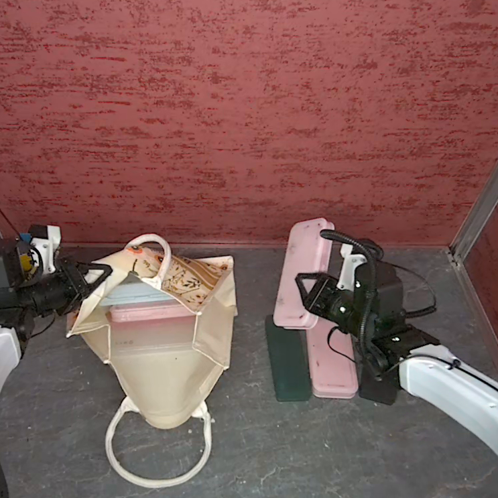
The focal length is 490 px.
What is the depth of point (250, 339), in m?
1.060
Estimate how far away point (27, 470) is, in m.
0.878
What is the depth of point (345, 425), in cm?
93.9
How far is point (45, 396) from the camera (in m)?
0.970
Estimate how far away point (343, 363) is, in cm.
98.9
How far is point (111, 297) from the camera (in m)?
0.987
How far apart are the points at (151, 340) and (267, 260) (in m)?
0.381
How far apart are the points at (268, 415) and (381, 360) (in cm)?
34.9
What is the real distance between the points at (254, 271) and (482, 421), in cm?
72.5
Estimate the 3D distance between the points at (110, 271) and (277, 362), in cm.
40.5
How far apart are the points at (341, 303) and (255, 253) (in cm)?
48.6
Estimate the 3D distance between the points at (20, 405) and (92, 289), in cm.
33.3
